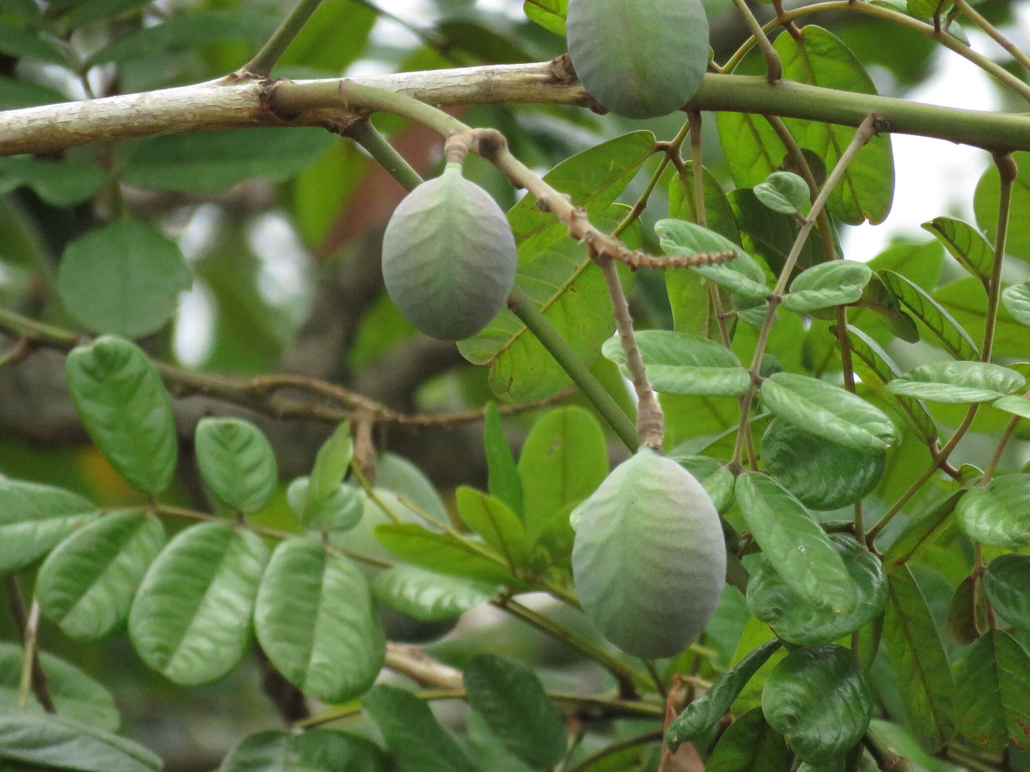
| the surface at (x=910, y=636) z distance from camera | 0.52 m |
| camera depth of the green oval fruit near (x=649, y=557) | 0.41 m |
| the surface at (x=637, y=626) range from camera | 0.41 m |
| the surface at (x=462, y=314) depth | 0.43 m |
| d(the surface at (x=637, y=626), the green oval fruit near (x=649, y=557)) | 0.02 m |
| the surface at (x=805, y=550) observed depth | 0.45 m |
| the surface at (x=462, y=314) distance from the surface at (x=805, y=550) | 0.12 m |
